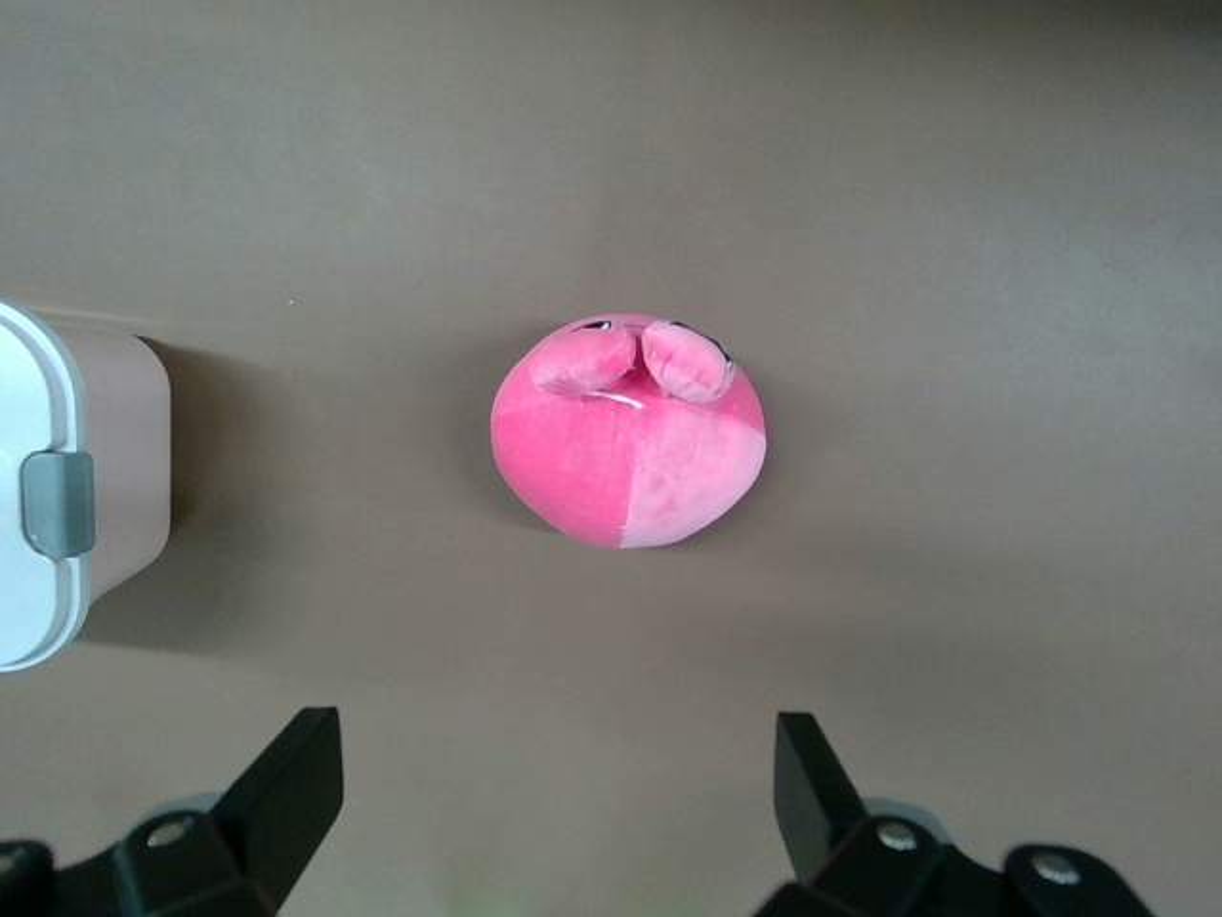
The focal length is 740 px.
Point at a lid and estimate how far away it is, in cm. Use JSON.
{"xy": [44, 459], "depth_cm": 42.4}
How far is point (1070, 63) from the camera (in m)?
0.522
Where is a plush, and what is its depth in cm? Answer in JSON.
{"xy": [631, 438], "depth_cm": 43.3}
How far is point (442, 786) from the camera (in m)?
0.630
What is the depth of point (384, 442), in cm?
58.0
